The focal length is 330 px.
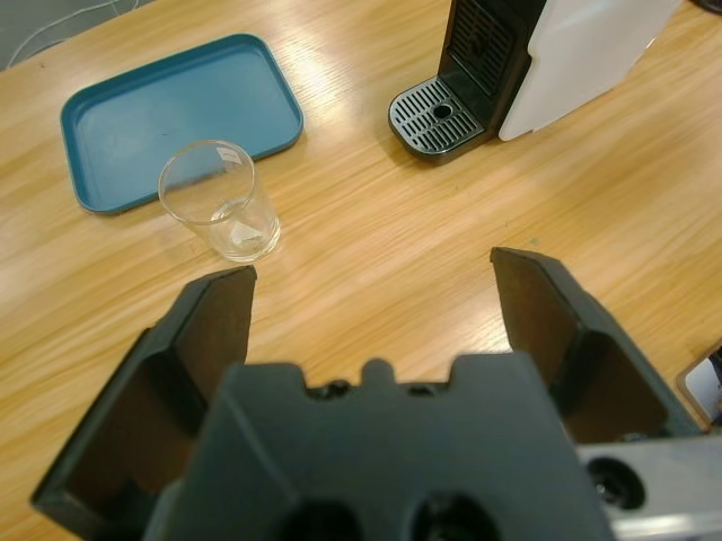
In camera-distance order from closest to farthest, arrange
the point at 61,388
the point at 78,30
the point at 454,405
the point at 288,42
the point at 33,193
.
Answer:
the point at 454,405 < the point at 61,388 < the point at 33,193 < the point at 288,42 < the point at 78,30

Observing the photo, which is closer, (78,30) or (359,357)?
(359,357)

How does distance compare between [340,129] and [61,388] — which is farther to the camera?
[340,129]

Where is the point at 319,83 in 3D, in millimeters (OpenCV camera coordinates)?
(-55, -237, 380)

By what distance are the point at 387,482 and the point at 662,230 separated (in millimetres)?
418

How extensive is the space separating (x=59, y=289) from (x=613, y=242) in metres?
0.530

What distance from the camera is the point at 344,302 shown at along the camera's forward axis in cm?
30.8

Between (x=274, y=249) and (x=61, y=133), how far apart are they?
0.281 meters

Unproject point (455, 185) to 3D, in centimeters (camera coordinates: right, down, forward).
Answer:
(8.9, -11.0, 34.4)

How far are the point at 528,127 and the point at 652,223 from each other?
0.516ft

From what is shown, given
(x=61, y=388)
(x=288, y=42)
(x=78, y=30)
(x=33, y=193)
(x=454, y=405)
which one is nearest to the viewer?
(x=454, y=405)

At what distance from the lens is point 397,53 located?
0.394 meters

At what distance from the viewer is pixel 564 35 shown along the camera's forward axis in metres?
0.246

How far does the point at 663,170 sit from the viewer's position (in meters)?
0.349

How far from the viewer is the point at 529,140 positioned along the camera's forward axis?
14.15 inches

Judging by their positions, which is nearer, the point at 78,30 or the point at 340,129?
the point at 340,129

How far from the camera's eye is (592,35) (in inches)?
10.30

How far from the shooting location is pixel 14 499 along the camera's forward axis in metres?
0.258

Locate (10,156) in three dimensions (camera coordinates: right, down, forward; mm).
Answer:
(-390, -149, 349)

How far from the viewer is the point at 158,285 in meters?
0.311

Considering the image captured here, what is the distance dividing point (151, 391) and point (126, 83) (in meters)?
0.453

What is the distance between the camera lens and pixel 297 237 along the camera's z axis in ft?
1.071

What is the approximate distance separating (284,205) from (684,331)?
394 mm
